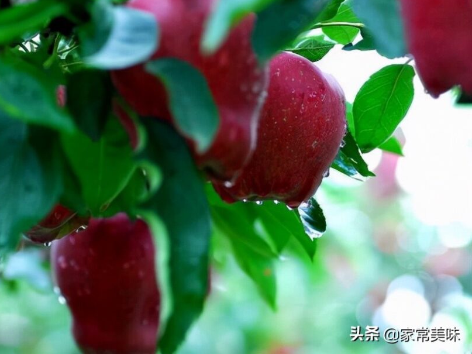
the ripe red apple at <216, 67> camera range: 595 mm
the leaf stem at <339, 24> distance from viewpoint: 791 mm
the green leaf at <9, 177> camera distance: 606 mm
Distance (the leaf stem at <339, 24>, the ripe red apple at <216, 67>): 213 mm
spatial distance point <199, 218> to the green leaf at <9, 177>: 86 mm
